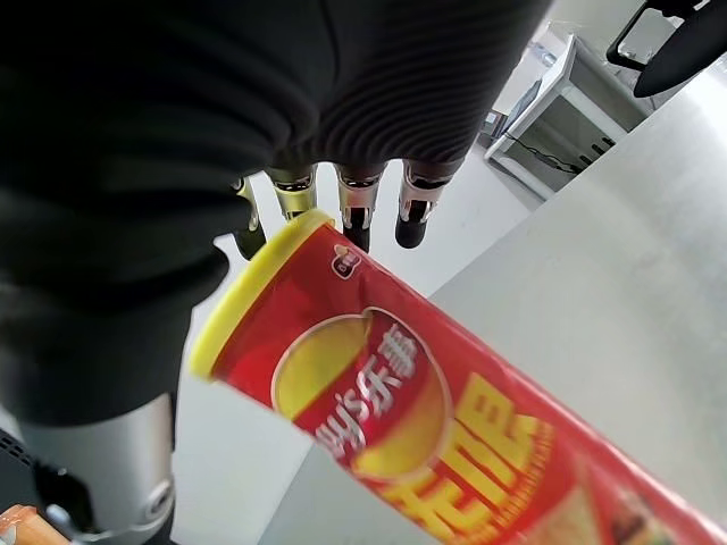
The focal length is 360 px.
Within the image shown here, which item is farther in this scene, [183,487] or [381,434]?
[183,487]

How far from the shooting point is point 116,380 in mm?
57

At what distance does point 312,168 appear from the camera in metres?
0.114

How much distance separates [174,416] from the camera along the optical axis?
75mm

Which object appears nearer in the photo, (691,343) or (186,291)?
(186,291)

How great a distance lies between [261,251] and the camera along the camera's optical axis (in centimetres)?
10.9

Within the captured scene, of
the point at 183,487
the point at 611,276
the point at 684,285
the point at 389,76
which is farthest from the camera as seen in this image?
the point at 183,487

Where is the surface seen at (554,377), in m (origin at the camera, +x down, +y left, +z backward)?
(0.077, -0.183, -0.315)

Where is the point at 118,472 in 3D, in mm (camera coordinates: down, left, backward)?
(32, 40, -63)

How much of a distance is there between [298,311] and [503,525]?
0.276 feet

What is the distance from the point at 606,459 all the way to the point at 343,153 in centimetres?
11.0

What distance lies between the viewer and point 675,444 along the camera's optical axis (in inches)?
7.73

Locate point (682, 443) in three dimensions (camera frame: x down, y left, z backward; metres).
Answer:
(0.084, -0.184, -0.193)

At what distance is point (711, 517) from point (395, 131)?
0.734ft

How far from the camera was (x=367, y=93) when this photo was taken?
6.0cm

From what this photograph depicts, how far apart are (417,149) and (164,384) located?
0.073 m

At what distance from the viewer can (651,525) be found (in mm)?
97

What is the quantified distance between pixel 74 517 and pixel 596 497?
12.3 centimetres

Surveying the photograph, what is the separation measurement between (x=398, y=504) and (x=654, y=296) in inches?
11.34

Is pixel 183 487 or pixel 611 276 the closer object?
pixel 611 276

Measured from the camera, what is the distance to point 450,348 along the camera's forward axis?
10.5 centimetres

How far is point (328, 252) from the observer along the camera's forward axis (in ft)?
0.353

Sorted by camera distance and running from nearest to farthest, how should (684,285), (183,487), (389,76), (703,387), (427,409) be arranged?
(389,76), (427,409), (703,387), (684,285), (183,487)
